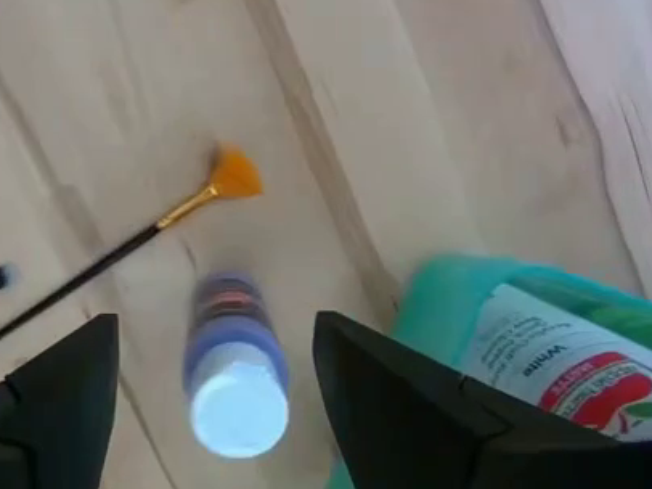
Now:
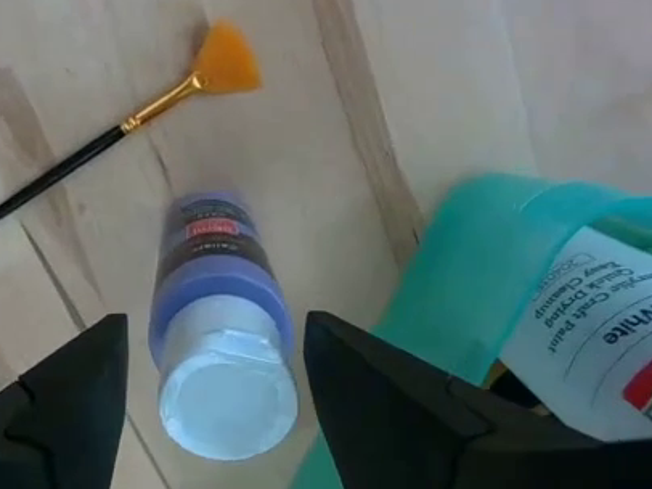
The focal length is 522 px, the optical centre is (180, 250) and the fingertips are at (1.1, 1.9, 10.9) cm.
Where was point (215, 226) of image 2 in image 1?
[230, 297]
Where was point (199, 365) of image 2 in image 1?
[218, 385]
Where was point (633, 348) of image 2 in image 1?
[541, 377]
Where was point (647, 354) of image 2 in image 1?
[549, 381]
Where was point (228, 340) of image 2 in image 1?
[238, 368]
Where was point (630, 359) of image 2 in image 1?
[539, 385]
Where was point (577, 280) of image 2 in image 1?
[508, 332]
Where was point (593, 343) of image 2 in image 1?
[517, 377]
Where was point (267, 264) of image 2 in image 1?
[270, 324]
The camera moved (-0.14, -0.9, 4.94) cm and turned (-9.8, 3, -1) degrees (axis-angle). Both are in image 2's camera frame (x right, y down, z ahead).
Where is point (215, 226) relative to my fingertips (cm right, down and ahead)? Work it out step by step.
In image 1: (230, 297)
Lens distortion: small
With the camera's turn undone = (230, 297) rotated by (9.8, -3, 1) degrees = (202, 208)
Shift in y = 208 - 226 = -18 px
Pixels from centre = 208 - 250 = -42 px
Depth = (focal length * move down - pixels from centre * move ahead) / shift = (522 * (-0.9) - (-42) * 4.94) / (-18) = (-469.8 - (-207.48)) / (-18) = -262.32 / (-18) = 14.6 cm
Right of the camera = (x - centre x) * depth / focal length = (215 - 180) * 14.6 / 522 = 1.0 cm
Down from the camera = (y - centre y) * depth / focal length = (226 - 250) * 14.6 / 522 = -0.7 cm
From the fingertips = (right, down, depth) - fingertips = (1.0, -0.7, 14.6) - (1.1, 1.9, 10.9) = (-0.1, -2.6, 3.7) cm
Between the fingers? no
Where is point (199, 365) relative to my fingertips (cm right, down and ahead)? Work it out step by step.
In image 1: (218, 385)
Lens distortion: small
With the camera's turn undone = (218, 385) rotated by (9.8, -3, 1) degrees = (188, 293)
Shift in y = 293 - 365 = -72 px
Pixels from centre = 293 - 250 = 43 px
Depth = (focal length * move down - pixels from centre * move ahead) / shift = (522 * (-0.9) - 43 * 4.94) / (-72) = (-469.8 - 212.42) / (-72) = -682.22 / (-72) = 9.5 cm
Right of the camera = (x - centre x) * depth / focal length = (199 - 180) * 9.5 / 522 = 0.3 cm
Down from the camera = (y - centre y) * depth / focal length = (365 - 250) * 9.5 / 522 = 2.1 cm
From the fingertips = (right, down, depth) - fingertips = (0.3, 2.1, 9.5) - (1.1, 1.9, 10.9) = (-0.8, 0.2, -1.4) cm
Between the fingers? yes
